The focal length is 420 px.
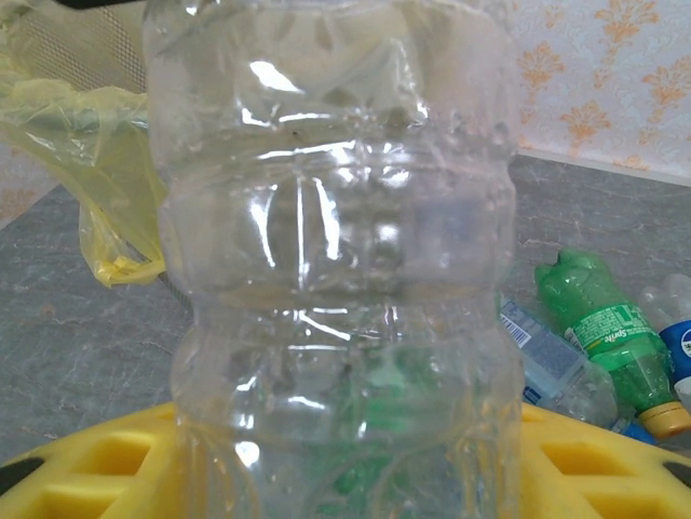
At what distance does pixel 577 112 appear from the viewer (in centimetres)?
53.4

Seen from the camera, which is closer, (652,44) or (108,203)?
(108,203)

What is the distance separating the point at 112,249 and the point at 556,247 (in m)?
0.42

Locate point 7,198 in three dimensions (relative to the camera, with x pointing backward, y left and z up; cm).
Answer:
(-60.9, 50.0, 8.4)

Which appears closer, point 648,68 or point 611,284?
point 611,284

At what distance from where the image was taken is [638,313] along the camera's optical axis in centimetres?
33.2

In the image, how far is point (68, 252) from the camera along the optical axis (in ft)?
1.68

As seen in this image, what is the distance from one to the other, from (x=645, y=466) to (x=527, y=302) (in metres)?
0.38

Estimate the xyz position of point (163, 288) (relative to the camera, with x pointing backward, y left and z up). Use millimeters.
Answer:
(-464, 205, -35)

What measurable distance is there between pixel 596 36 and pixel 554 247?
0.797ft

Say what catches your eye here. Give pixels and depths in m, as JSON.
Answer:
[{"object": "yellow bag", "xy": [76, 120], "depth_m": 0.154}, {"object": "green Sprite bottle", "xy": [610, 330], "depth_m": 0.324}]

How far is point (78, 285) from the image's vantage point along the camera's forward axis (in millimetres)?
477

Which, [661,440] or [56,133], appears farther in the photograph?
[661,440]

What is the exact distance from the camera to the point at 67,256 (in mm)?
508

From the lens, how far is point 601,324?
32.8 cm

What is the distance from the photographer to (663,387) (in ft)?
1.01

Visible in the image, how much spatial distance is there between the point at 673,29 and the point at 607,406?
0.40 metres

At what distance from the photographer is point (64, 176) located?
0.569ft
